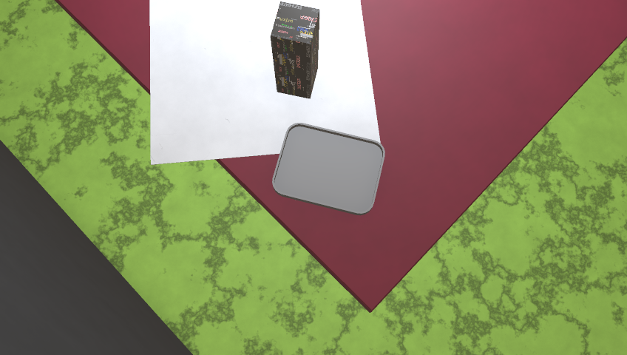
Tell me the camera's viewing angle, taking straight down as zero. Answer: roughly 17 degrees
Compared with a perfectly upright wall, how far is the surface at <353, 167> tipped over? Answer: roughly 90 degrees
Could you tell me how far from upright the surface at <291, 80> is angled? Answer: roughly 0 degrees
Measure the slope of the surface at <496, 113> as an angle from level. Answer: roughly 0 degrees
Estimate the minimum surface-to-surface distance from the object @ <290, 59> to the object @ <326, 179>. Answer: roughly 4.6 centimeters
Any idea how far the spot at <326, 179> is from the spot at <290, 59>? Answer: roughly 18.1 centimeters
